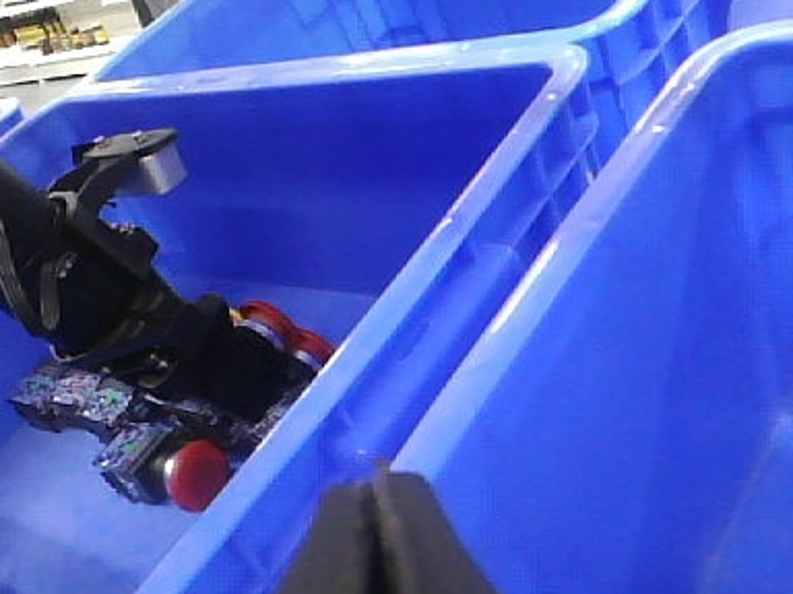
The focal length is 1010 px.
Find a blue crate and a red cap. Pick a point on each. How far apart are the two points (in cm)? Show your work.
Blue crate: at (723, 454), depth ≈ 40.5 cm
Red cap: at (201, 471), depth ≈ 54.7 cm
Offset in the image plane ≈ 23.1 cm
Depth offset = 54.7 - 40.5 = 14.2 cm
Distance = √(offset in the image plane² + depth offset²) = √(23.1² + 14.2²) = 27.1 cm
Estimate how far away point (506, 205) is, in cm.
38.5
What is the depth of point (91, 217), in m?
0.480
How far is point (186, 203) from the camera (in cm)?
69.0
